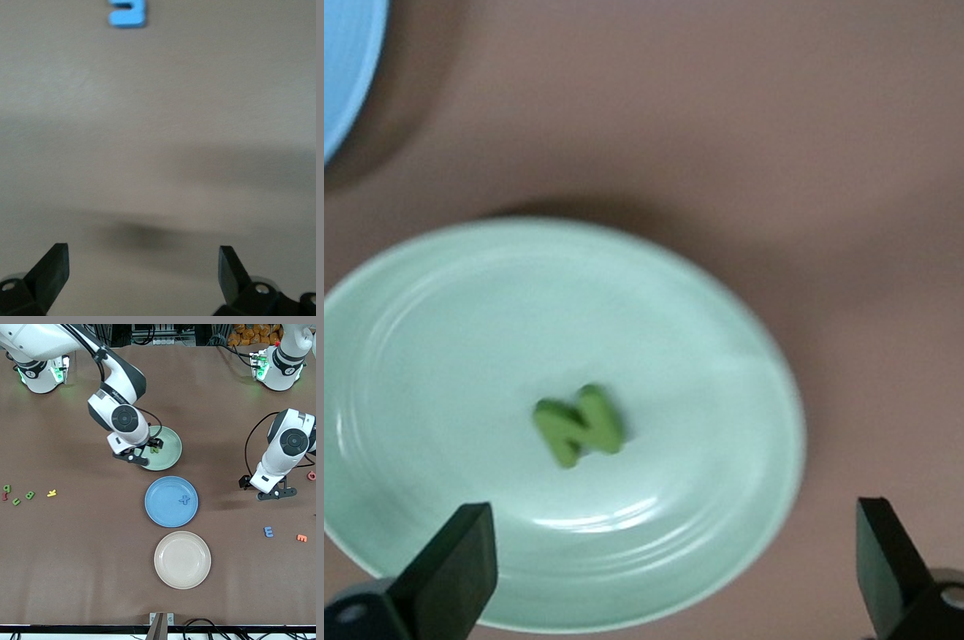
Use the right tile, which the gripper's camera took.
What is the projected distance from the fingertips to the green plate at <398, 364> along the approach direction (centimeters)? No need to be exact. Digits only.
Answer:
7
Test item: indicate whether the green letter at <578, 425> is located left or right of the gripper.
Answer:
left
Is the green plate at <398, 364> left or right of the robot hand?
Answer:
left
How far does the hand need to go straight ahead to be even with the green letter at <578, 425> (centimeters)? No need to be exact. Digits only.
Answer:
7
